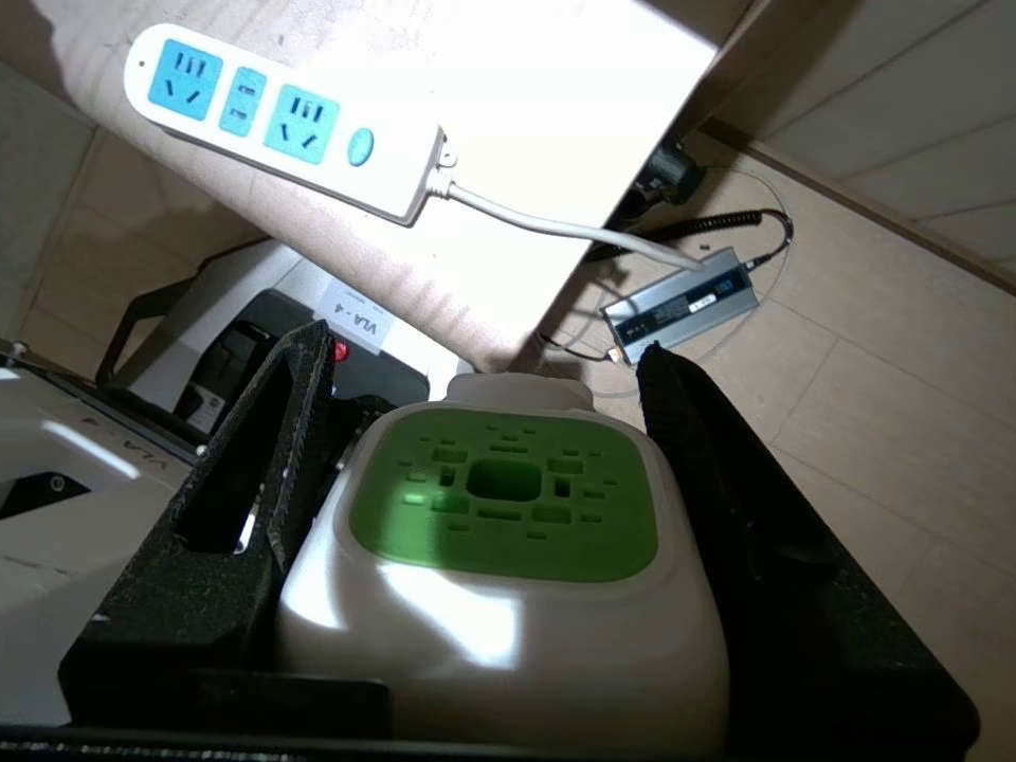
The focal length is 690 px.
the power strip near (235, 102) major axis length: 180 mm
